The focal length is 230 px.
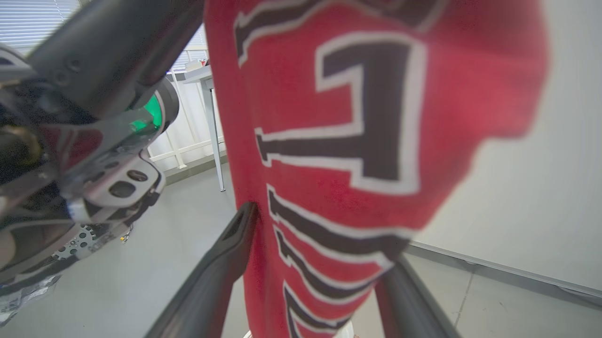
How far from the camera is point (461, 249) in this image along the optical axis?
0.670 m

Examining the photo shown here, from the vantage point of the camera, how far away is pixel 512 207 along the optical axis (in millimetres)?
551

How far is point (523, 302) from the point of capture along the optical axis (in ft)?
1.980

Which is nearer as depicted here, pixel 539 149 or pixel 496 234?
pixel 539 149

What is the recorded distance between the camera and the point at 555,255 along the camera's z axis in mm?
526

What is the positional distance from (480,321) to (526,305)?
147mm

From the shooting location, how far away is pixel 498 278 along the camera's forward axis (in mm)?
633

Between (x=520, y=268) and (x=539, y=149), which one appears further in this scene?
(x=520, y=268)

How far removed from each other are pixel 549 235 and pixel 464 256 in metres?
0.208

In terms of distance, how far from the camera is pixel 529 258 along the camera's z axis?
56.6cm

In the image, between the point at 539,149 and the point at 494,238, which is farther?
the point at 494,238

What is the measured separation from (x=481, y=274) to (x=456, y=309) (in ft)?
0.429

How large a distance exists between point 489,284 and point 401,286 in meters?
0.843

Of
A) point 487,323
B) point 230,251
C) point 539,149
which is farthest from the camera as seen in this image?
point 487,323

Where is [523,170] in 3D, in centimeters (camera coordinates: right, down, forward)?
(50.7, 0.5, 51.2)

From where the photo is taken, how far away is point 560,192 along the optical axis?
1.578 ft

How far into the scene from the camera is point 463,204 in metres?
0.623

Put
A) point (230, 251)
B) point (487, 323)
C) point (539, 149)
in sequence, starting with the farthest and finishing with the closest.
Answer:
point (487, 323) > point (539, 149) > point (230, 251)

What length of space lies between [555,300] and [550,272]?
13.1 centimetres

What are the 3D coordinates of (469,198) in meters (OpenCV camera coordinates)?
(0.449, 0.080, 0.607)

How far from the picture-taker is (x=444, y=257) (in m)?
0.711

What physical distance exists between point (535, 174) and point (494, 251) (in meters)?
0.239

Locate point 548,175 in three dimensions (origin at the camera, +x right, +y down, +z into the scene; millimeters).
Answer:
(541, 16, 485)
